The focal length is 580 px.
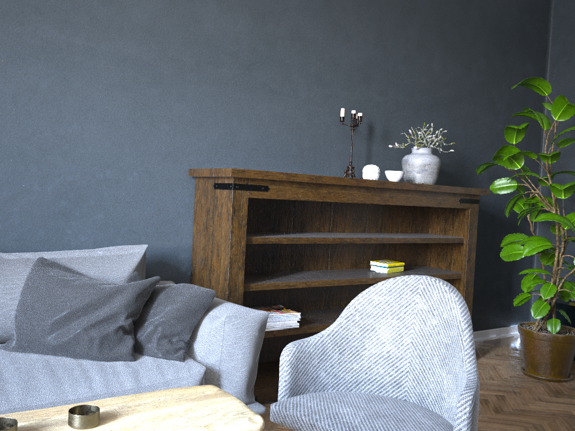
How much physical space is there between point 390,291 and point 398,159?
2.10 m

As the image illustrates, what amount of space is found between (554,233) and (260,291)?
2.05 meters

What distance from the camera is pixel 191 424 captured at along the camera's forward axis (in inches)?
49.4

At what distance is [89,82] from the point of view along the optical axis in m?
2.73

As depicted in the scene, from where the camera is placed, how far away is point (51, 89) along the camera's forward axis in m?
2.63

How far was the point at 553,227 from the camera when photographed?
3823 mm

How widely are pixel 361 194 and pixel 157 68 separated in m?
1.26

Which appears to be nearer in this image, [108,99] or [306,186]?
[108,99]

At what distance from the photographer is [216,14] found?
3083 millimetres

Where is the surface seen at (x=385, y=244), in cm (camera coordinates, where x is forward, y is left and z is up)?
(384, -65, -19)

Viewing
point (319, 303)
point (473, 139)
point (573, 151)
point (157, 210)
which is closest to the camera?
point (157, 210)

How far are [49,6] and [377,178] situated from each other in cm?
196

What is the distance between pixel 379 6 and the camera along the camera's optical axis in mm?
3740

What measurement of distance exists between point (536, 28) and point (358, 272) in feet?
9.07

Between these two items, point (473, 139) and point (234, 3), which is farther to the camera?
point (473, 139)

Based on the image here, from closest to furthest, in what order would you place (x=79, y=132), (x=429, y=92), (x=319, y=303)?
(x=79, y=132) → (x=319, y=303) → (x=429, y=92)

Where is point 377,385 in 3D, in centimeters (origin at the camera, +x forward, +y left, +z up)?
(195, -30, -57)

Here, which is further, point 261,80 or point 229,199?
point 261,80

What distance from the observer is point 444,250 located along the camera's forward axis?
156 inches

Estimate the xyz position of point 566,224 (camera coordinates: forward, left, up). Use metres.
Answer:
(3.43, -1.66, -0.05)

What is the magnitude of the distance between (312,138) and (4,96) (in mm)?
1692

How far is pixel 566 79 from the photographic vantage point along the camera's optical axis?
15.5ft

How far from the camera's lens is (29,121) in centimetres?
259
